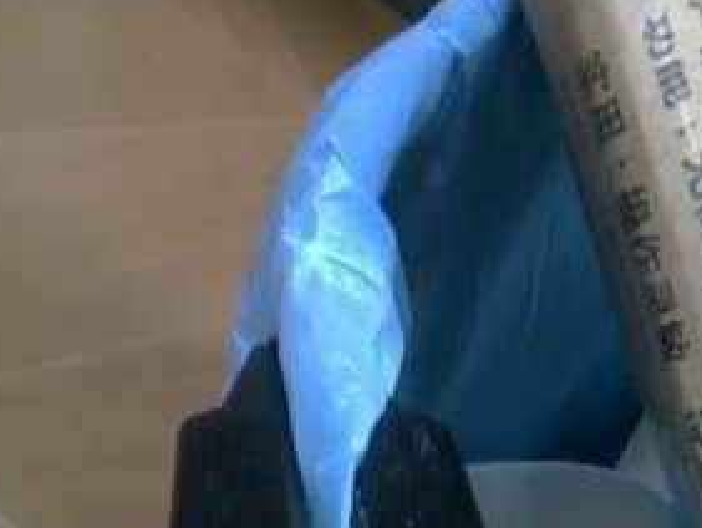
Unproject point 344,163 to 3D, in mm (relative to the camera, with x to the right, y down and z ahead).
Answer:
(-1, -11, 120)

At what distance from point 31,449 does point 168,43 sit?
1.022ft

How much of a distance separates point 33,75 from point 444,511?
0.508m

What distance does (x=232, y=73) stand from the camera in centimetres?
65.7

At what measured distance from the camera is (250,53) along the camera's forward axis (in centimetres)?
68.3

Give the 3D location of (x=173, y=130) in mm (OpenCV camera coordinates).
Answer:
(-131, -72, 584)

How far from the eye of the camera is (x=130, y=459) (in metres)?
0.422

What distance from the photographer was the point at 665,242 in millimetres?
97

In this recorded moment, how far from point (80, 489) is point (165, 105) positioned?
0.262 meters

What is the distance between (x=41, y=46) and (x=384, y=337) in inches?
20.28

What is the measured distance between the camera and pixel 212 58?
0.654m

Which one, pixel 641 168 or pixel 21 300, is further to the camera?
pixel 21 300

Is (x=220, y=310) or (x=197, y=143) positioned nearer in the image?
(x=220, y=310)

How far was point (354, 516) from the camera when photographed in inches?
4.04

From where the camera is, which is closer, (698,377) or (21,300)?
(698,377)

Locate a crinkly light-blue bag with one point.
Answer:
(441,265)

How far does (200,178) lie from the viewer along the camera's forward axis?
56.9cm

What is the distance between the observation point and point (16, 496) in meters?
0.376
